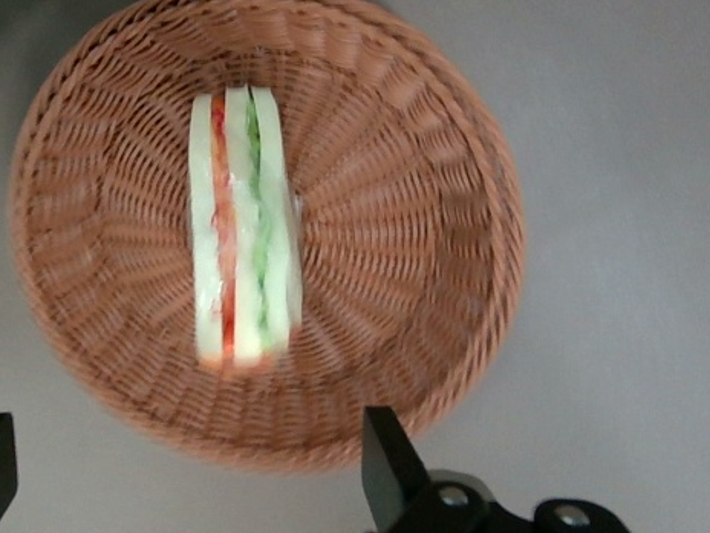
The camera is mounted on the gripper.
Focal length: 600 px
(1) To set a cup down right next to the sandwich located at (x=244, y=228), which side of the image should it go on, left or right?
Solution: left
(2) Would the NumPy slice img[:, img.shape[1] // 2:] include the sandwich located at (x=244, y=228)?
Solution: no
